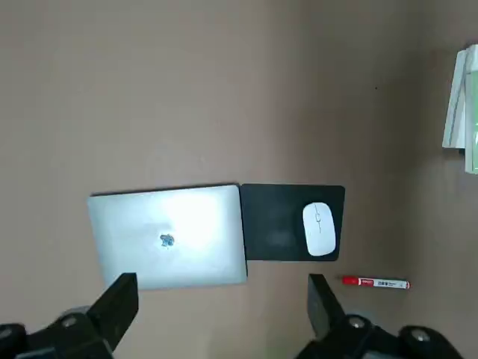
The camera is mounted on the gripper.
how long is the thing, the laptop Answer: About 12.0 in
